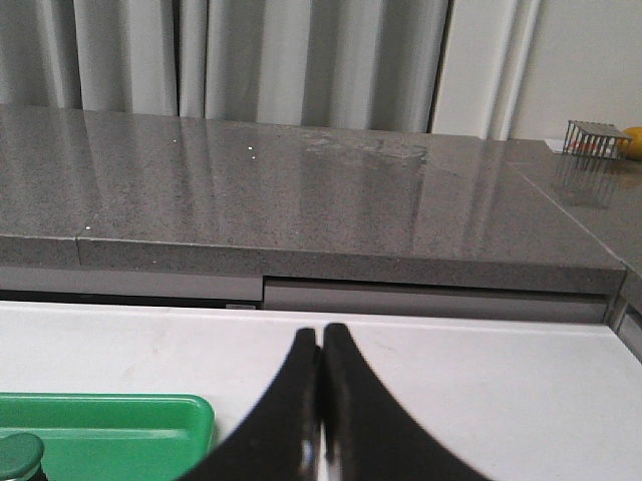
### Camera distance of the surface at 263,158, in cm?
92.3 cm

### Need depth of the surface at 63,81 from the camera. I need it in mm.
1136 mm

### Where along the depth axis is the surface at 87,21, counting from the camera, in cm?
108.3 cm

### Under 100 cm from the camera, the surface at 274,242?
Yep

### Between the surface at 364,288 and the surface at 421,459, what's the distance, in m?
0.596 m

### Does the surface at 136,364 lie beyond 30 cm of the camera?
Yep

